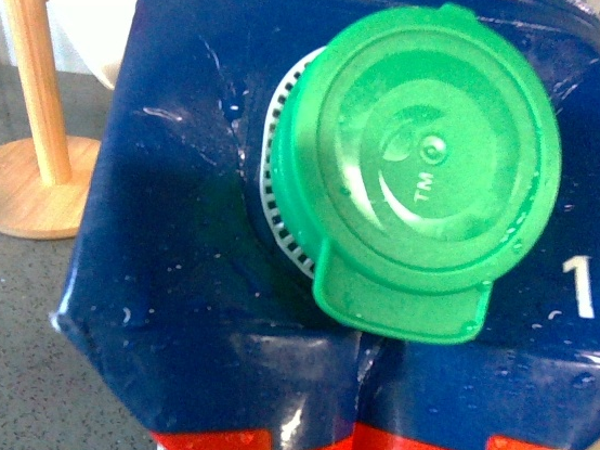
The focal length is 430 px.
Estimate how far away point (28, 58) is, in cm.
26.7
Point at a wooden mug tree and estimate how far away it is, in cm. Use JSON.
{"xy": [26, 189], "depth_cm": 32.2}
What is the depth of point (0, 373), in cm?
22.8
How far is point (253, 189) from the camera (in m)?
0.068
